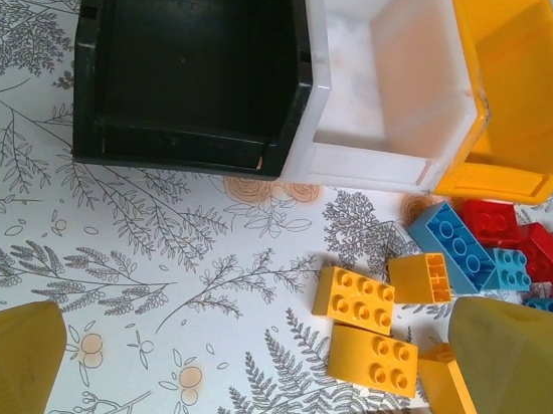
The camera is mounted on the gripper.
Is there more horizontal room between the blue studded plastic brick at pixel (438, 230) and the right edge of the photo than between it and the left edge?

no

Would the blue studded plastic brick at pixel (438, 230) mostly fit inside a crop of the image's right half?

yes

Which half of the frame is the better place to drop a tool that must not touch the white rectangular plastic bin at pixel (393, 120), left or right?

left

